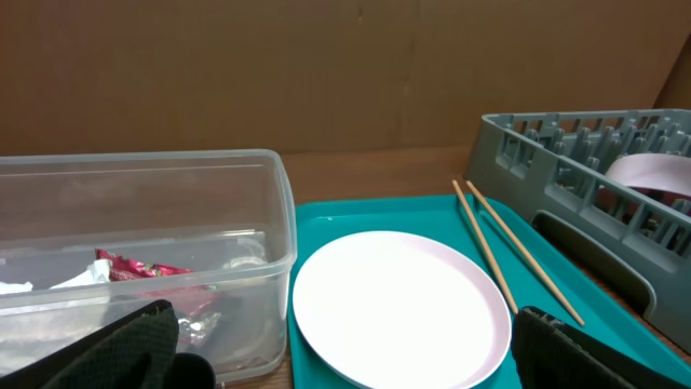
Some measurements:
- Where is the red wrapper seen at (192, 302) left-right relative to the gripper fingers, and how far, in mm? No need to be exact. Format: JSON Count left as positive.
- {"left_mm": 89}
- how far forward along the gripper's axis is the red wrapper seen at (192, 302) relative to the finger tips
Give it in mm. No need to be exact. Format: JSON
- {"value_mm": 84}
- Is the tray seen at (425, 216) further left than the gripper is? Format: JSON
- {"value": false}
